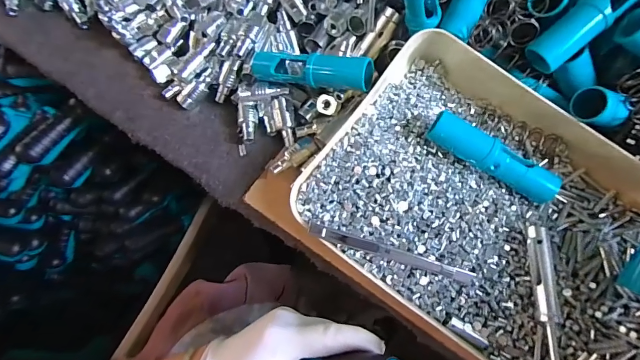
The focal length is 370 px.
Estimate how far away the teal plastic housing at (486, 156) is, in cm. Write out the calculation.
Edges: (433, 122), (557, 194)
Physical span ≈ 12.8 cm
Apparent span = √((557 - 433)² + (194 - 122)²) = 143 px
Distance from the camera = focal length × physical span / apparent span = 370 × 12.8 / 143 = 33.1 cm
